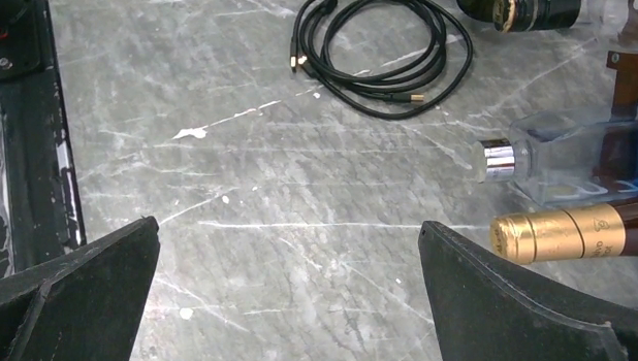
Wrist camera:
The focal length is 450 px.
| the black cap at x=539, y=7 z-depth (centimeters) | 29.7 |
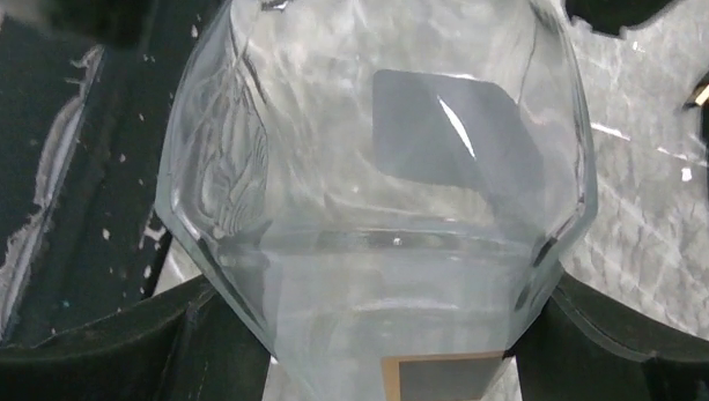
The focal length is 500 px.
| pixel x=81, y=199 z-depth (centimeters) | 28.4 |
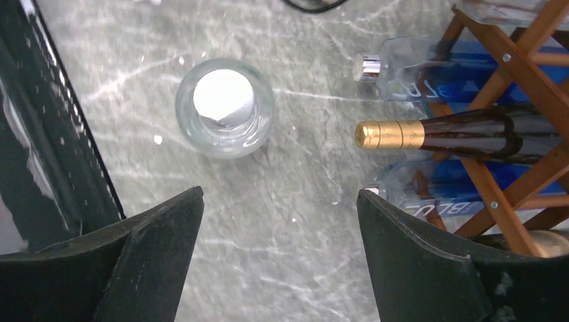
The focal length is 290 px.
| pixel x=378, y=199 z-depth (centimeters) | 12.5 |
